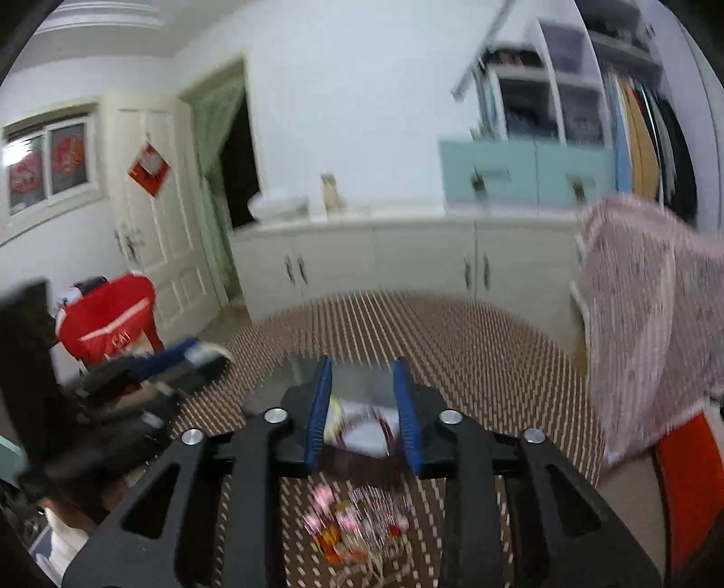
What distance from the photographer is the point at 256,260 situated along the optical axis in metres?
1.272

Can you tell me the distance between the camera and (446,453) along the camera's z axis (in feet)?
0.207

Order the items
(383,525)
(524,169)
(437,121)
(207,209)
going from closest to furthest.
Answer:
(383,525), (524,169), (437,121), (207,209)

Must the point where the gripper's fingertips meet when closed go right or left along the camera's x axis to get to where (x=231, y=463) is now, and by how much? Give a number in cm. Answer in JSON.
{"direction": "left", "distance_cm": 3.7}

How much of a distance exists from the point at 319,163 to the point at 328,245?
644 mm

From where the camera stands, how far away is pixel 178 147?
1.618m

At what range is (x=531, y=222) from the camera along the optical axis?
80.9 centimetres

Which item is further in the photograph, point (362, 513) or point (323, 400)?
point (362, 513)

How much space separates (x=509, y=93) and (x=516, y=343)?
1168 mm

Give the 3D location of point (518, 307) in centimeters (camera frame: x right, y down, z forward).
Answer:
(59.9, 4.9, 94.6)

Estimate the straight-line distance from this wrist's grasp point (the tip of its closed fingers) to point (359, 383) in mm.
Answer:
152

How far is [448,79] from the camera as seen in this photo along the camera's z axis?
101.9 cm

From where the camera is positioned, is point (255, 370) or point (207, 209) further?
point (207, 209)

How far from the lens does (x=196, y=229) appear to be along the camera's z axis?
196.6 centimetres

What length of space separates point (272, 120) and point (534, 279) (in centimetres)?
164.2

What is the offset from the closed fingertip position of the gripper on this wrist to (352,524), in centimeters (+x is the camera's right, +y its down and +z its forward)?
(-0.8, 14.0, 3.2)

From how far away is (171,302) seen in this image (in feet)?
5.536

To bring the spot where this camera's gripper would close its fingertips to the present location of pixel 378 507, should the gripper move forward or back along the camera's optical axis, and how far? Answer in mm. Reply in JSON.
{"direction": "forward", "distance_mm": 49}

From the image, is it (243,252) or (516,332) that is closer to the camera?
(516,332)

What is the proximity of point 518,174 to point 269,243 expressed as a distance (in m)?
1.080

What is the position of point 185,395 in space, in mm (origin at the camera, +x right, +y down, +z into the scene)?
(-96, 55, 124)

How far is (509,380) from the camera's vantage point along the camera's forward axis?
0.947 ft

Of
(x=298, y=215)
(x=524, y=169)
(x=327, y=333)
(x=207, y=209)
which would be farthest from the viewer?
(x=207, y=209)

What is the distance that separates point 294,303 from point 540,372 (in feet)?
3.772

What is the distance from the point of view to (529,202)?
86.8cm

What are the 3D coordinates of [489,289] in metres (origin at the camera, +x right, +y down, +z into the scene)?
(0.475, -0.019, 0.960)

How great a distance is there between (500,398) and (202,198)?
2479 mm
